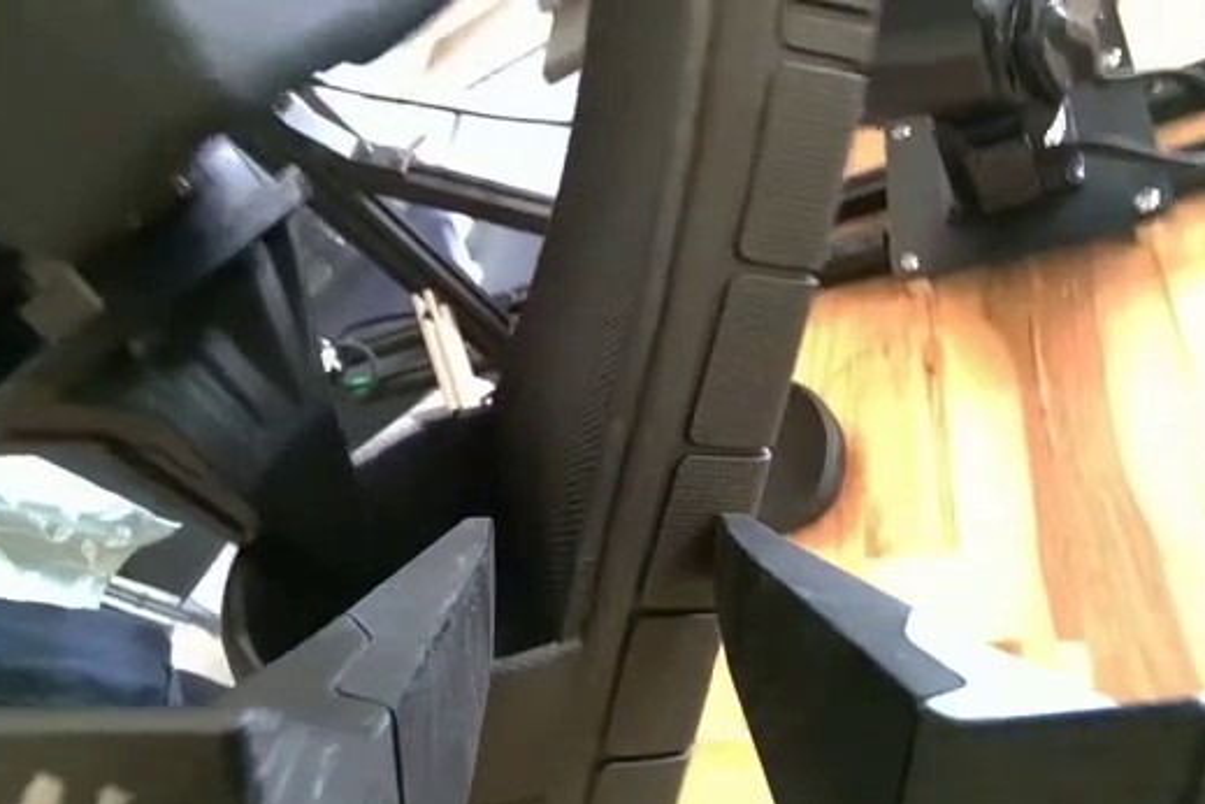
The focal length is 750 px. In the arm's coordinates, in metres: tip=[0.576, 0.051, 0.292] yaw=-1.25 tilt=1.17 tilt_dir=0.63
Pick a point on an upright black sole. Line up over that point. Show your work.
Upright black sole: pixel (681, 326)
Where the gripper would land: (615, 548)
Gap right in the picture ≈ 0.023 m
Gap up in the picture ≈ 0.016 m
Picture right, in the arm's axes = (cos(yaw), sin(yaw)) = (cos(-1.25), sin(-1.25)) = (0.315, -0.949)
Picture up, in the arm's axes = (-sin(yaw), cos(yaw)) = (0.949, 0.315)
Move = gap right × picture right + gap up × picture up = 0.023 × (0.315, -0.949) + 0.016 × (0.949, 0.315) = (0.022, -0.017) m
Goal = tip + move = (0.576, 0.051) + (0.022, -0.017) = (0.598, 0.034) m
Length of the move = √(0.022² + (-0.017)²) = 0.028 m
Lined up before the move (within 0.02 m)? 0.028 ≥ 0.02, so no
